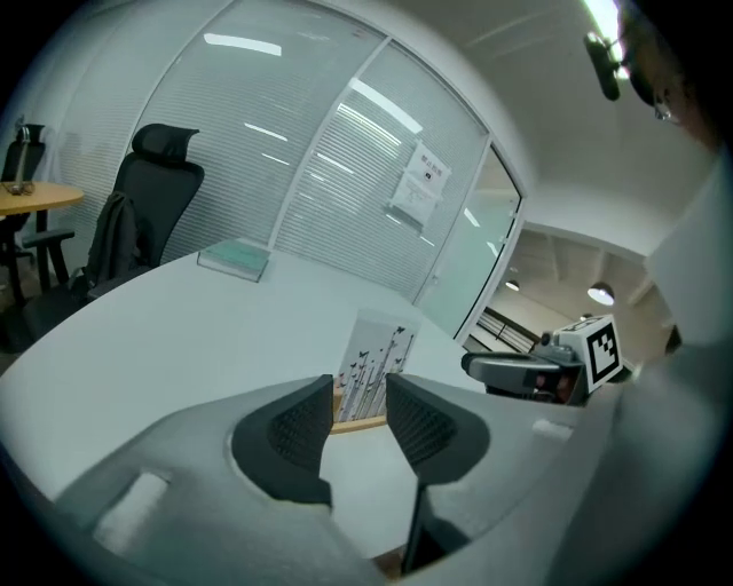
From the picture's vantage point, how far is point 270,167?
71.3 centimetres

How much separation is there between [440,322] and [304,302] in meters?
1.637

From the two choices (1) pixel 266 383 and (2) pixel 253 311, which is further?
(2) pixel 253 311

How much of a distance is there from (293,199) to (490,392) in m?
1.026

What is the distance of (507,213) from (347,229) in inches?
74.89

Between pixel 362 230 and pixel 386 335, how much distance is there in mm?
925

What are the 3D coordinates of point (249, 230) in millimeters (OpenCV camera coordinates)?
(-609, -319, 790)

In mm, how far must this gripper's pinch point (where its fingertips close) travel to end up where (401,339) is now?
83

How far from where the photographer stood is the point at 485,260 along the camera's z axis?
1.619m

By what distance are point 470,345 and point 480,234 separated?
1.403 meters

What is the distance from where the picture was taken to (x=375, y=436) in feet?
0.607

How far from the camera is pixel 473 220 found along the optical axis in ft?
4.478

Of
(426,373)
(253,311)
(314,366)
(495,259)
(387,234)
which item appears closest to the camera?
(314,366)

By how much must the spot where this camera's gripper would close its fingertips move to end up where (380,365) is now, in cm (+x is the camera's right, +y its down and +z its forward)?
(1.0, 2.9, 7.0)

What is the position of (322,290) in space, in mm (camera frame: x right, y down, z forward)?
(-147, -2, 597)

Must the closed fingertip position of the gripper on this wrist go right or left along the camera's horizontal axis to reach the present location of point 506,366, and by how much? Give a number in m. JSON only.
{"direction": "right", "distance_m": 0.137}

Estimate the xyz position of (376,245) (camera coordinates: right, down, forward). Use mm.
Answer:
(75, -287, 1071)

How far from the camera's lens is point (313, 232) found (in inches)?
35.90

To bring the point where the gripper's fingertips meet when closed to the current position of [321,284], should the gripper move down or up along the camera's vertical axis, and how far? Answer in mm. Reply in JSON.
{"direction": "up", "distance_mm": 78}

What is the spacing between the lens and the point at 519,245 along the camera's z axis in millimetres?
3640

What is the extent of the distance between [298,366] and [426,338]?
1.603 ft

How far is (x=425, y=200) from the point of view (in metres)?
1.065

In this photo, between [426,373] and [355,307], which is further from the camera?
[355,307]

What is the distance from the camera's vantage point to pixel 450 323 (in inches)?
70.10

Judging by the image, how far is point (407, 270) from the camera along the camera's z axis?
122.8 cm

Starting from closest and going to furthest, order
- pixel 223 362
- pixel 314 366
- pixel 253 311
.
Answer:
pixel 223 362, pixel 314 366, pixel 253 311

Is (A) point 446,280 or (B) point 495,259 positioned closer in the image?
(A) point 446,280
